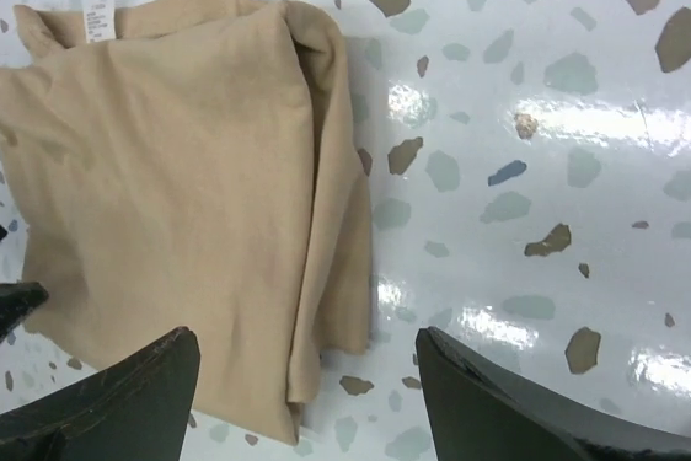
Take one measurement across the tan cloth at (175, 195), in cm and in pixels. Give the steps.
Real span: about 24.0 cm
Opposite edges: (144, 5), (211, 413)
Apparent span = sqrt((211 - 144)^2 + (413 - 5)^2) = 413 px
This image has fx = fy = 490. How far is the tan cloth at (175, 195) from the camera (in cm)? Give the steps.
Depth = focal length * real span / apparent span = 490 * 24.0 / 413 = 28.5 cm
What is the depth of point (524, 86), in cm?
19.3
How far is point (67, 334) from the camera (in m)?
0.332
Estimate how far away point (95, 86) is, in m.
0.281
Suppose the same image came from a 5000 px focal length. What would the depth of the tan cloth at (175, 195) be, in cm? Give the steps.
Depth = focal length * real span / apparent span = 5000 * 24.0 / 413 = 290.6 cm
